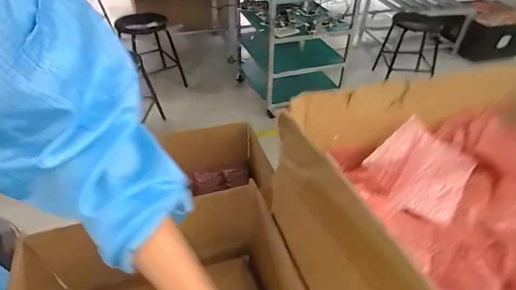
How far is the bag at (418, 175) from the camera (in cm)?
51.6
